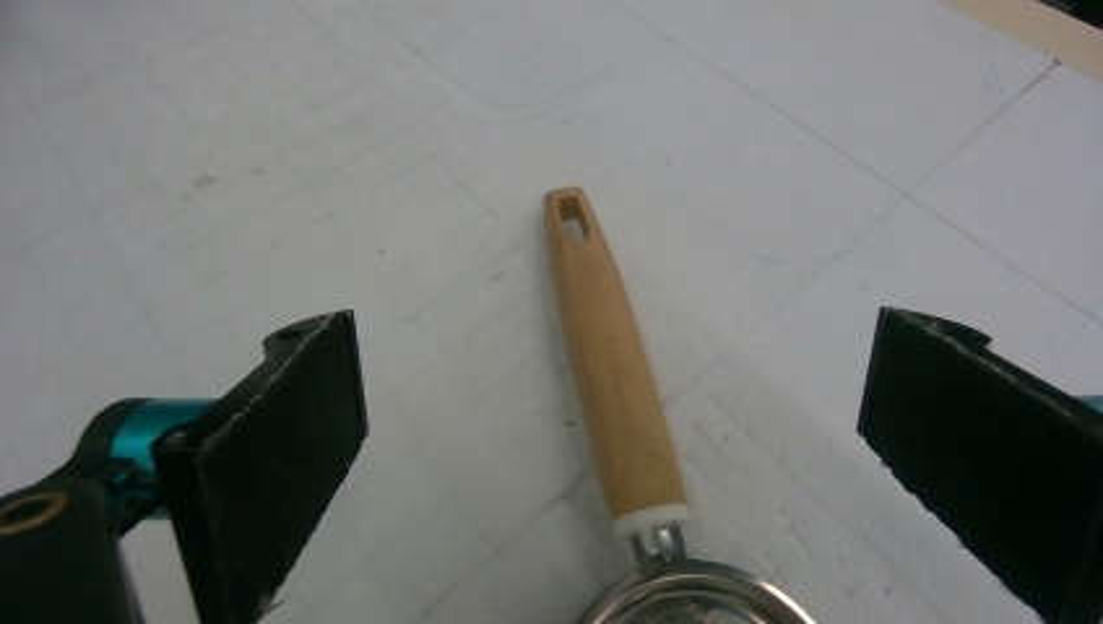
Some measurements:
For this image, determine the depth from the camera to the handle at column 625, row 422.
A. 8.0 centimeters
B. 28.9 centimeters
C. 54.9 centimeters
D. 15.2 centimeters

D. 15.2 centimeters

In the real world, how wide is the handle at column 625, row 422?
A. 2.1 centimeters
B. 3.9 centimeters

A. 2.1 centimeters

